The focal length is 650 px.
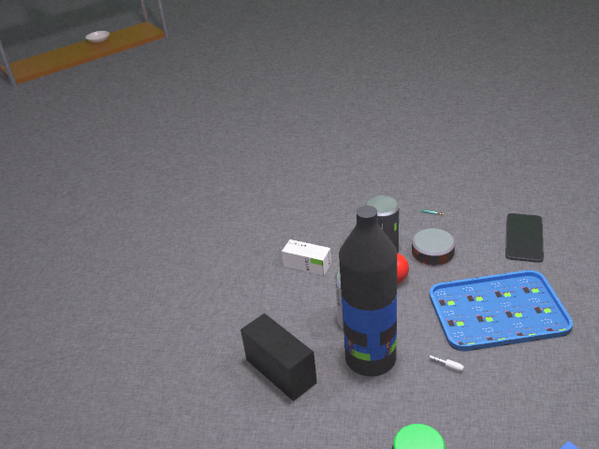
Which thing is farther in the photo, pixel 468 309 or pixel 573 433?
pixel 468 309

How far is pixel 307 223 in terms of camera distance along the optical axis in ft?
4.715

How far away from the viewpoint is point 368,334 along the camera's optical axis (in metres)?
1.025

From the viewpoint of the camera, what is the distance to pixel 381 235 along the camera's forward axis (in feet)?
3.104

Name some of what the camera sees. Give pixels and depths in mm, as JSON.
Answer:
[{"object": "can", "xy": [433, 247], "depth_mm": 1282}, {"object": "tray", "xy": [499, 311], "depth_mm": 1175}, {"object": "block", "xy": [279, 356], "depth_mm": 1033}, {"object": "bottle", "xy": [369, 296], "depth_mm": 974}]

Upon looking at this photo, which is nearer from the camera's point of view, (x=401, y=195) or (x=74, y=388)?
(x=74, y=388)

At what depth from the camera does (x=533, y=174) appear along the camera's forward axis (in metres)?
1.512

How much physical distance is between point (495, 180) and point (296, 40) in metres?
1.055

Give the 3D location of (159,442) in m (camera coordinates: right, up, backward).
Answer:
(-0.219, -0.343, -1.018)

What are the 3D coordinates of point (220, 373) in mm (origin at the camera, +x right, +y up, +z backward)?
(-136, -257, -1119)

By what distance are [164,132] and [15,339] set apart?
2.566ft

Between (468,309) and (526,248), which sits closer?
(468,309)

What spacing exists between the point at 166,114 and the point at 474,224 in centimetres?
98.7

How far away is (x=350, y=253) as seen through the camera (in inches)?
37.54

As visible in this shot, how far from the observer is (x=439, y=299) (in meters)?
1.211

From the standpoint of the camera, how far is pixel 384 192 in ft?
4.941

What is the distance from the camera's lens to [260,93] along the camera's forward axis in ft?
6.479

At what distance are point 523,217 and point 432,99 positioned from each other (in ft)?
1.935
